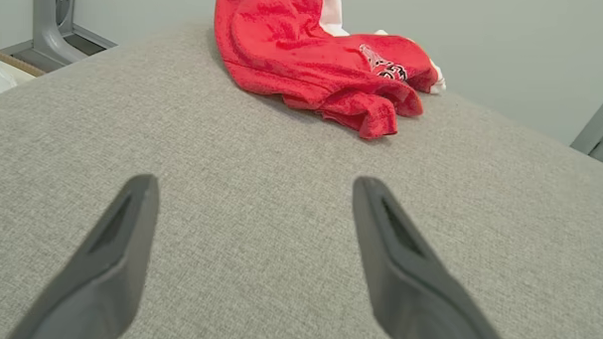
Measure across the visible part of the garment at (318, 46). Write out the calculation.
Actual size ≈ 22.3 cm
Opposite edges: (215, 4), (431, 92)
Size in pixels = √((431 - 215)² + (92 - 4)²) = 233 px
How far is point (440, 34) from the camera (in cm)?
75.8
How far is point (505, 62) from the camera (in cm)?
73.9
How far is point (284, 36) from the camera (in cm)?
41.7
